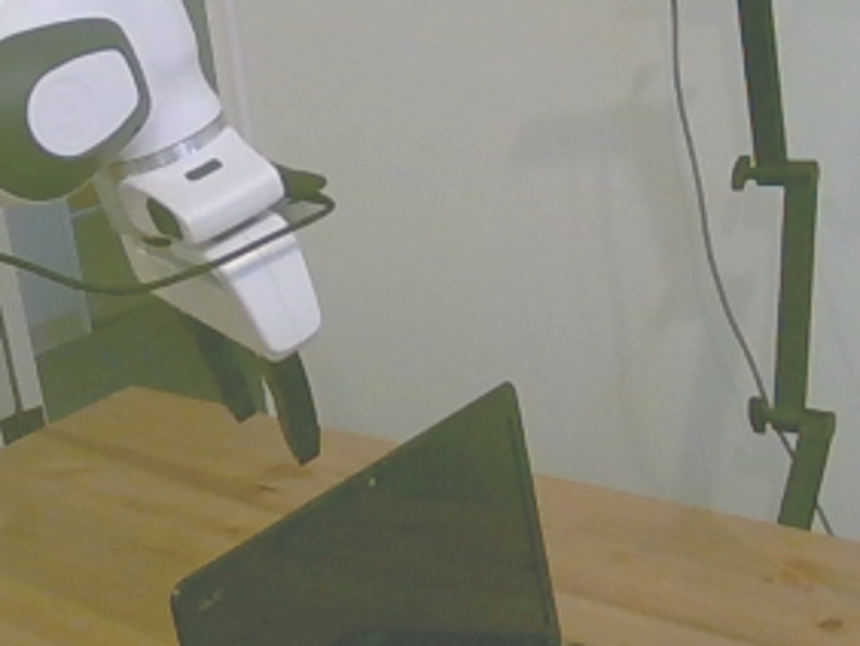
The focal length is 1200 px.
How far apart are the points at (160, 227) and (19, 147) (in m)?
0.11
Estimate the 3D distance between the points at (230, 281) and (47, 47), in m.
0.16
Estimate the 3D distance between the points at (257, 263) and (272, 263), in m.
0.009
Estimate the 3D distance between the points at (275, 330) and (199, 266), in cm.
7.6
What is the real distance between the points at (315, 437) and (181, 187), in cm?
19.4
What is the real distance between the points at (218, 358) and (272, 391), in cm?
9.5
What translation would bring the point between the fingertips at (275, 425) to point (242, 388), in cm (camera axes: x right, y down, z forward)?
-2.4, -2.1, 2.9
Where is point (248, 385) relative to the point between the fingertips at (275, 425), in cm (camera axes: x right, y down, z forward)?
-2.0, -2.3, 3.1
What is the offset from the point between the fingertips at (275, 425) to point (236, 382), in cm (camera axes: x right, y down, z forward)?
-2.8, -2.6, 2.5
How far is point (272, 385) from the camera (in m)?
0.73
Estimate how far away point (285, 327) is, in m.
0.67
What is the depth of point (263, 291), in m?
0.66
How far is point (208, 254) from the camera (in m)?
0.66
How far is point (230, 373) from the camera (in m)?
0.82
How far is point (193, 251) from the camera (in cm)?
67.2
